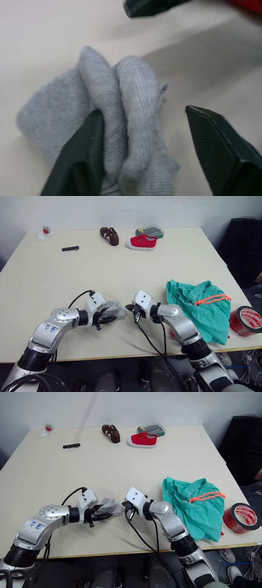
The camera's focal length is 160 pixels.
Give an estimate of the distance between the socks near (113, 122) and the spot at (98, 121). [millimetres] 9 mm
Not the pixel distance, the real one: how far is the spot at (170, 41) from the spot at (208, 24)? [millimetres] 65 mm
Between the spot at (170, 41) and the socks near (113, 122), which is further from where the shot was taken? the spot at (170, 41)
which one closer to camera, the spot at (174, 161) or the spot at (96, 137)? the spot at (96, 137)
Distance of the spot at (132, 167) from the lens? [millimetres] 66 mm
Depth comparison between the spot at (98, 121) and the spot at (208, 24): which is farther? the spot at (208, 24)
